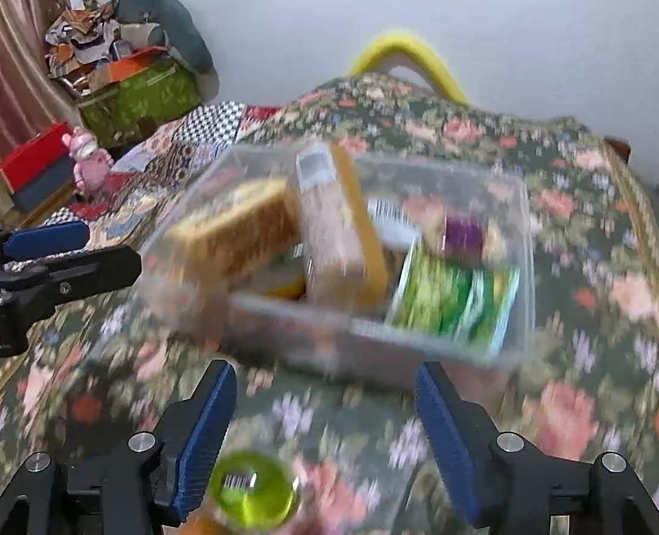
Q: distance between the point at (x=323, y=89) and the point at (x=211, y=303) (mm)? 542
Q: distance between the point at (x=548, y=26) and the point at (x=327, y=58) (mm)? 882
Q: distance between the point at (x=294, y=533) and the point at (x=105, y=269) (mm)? 169
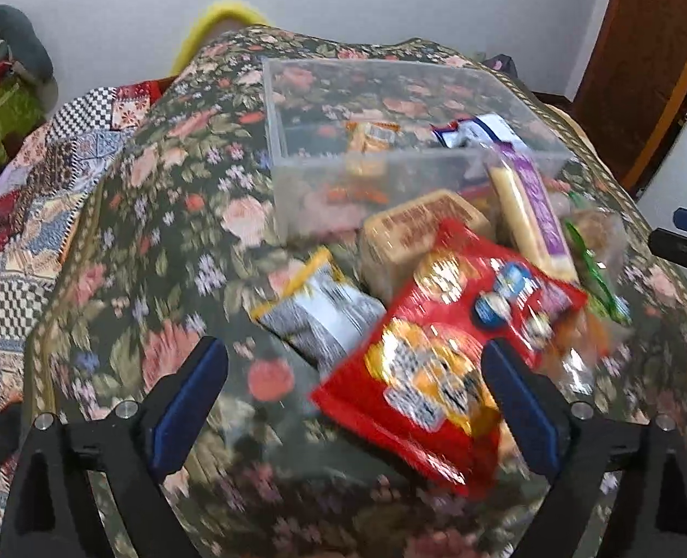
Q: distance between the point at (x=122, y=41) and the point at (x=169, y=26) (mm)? 228
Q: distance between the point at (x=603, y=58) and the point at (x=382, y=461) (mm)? 2378
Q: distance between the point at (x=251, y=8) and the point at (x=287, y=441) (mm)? 1493
